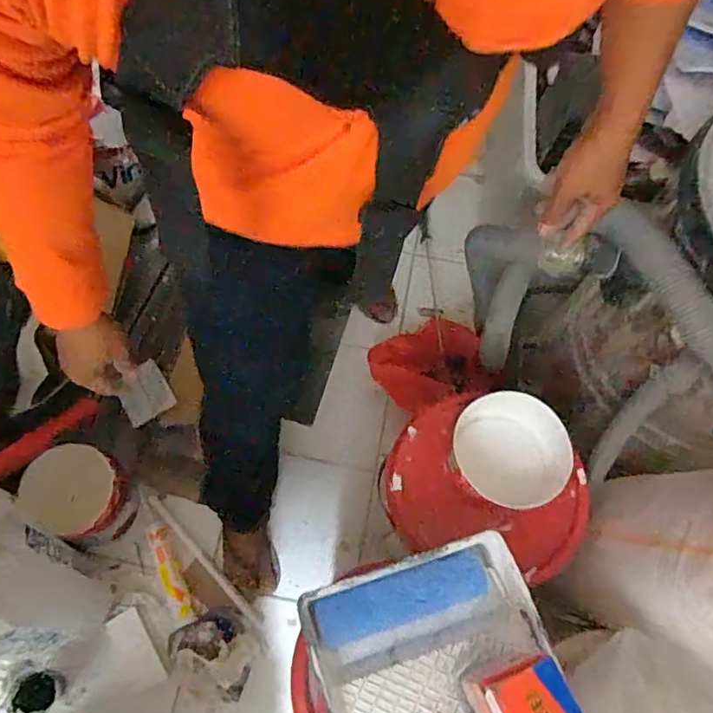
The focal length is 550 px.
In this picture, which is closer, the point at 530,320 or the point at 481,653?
the point at 481,653

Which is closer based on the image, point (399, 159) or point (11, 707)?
point (399, 159)

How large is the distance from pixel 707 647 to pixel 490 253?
0.655 metres

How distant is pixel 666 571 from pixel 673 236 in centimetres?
43.2

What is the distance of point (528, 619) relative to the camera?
2.289ft

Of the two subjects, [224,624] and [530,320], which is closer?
[224,624]

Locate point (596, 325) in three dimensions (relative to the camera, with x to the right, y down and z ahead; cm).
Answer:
(39.3, -4.7, 94.4)

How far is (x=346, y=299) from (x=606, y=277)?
26.09 inches

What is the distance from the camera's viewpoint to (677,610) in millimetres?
724

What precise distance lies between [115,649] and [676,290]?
1083mm

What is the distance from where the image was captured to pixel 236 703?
0.961 meters

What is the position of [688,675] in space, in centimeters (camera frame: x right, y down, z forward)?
(42.2, 41.1, 71.2)

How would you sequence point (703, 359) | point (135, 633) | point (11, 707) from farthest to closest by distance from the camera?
point (135, 633)
point (11, 707)
point (703, 359)

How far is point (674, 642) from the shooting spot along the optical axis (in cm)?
74.1

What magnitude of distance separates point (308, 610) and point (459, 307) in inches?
33.65

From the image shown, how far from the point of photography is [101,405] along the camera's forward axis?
974 millimetres

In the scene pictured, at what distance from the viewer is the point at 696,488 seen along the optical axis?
0.758 metres

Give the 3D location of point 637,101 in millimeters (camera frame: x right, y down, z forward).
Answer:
(249, -226, 527)

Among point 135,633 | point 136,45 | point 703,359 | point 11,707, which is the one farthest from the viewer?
point 135,633

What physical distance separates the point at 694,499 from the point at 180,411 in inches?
34.42

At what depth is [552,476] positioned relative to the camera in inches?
33.40

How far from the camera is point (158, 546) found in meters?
1.015

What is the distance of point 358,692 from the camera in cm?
65.7
